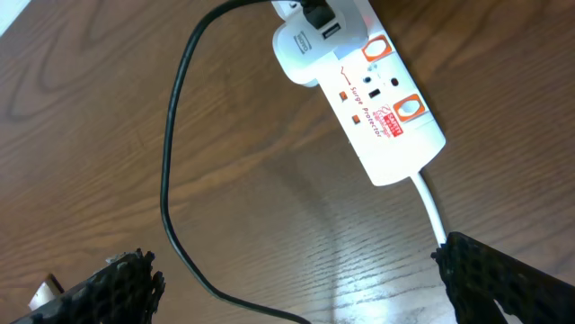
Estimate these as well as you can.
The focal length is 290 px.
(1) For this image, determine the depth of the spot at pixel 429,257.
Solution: Close to 0.254 metres.
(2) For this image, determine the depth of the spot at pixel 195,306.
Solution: Close to 0.353 metres.
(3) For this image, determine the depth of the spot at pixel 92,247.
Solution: Close to 0.408 metres.
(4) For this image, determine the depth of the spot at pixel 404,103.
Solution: Close to 0.225 metres.
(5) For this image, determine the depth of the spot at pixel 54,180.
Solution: Close to 0.422 metres.
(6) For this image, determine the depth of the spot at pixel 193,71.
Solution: Close to 0.318 metres.
